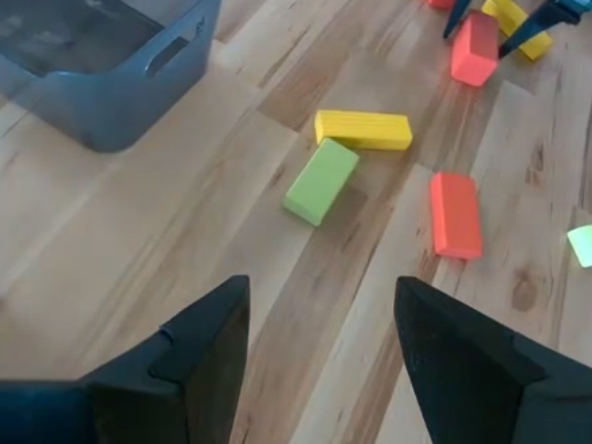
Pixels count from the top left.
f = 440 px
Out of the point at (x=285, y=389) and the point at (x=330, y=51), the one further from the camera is the point at (x=330, y=51).
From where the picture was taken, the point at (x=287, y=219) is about 29.3 cm away.
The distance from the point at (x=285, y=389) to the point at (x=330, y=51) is 27.2 cm.
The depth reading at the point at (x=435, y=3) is 42.4 cm.
